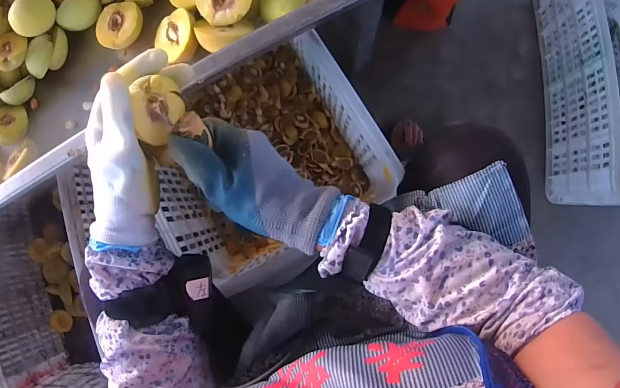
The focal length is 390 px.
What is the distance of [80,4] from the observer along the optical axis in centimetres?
35.7

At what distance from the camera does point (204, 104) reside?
2.150 ft

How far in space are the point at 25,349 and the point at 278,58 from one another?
0.84 meters

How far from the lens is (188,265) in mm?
332

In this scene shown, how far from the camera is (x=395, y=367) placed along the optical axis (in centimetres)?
24.6

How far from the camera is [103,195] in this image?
0.907 ft

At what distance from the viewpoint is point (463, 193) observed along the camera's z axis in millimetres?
311

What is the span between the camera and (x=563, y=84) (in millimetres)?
652

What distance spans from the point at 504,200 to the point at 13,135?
553mm

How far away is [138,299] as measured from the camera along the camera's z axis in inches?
11.73

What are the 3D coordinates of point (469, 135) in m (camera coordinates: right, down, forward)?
(0.153, -0.049, 0.340)

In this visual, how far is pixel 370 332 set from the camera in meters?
0.36

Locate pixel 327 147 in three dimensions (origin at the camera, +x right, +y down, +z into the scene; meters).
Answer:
(0.033, -0.087, 0.731)

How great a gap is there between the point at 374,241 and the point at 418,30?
0.61 meters

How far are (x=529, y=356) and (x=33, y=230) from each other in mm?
971

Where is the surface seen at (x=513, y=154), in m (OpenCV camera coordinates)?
(0.199, -0.030, 0.337)

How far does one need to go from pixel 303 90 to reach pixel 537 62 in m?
0.56
